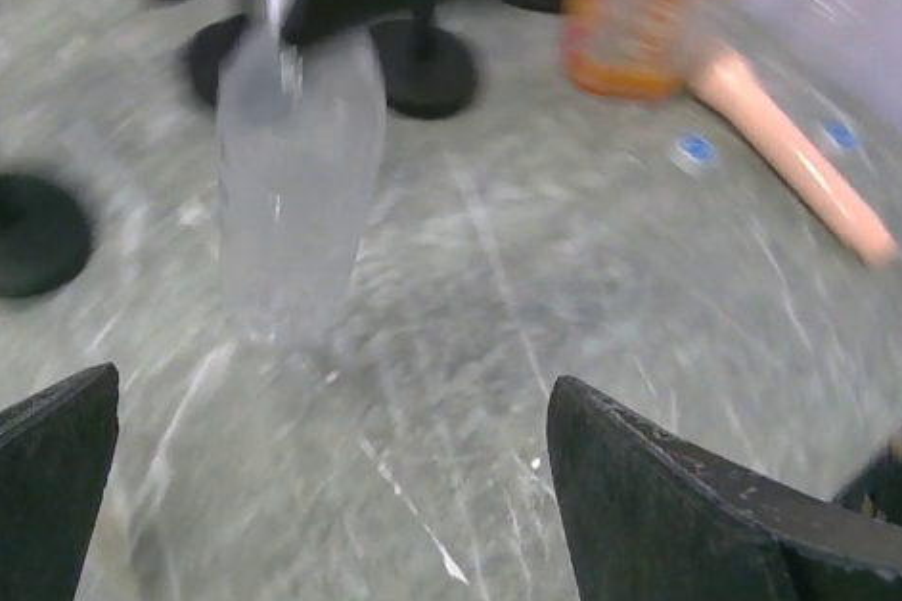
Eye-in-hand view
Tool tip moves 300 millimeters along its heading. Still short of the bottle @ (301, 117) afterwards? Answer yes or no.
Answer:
No
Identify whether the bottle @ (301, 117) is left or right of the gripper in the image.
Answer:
I'm going with left.
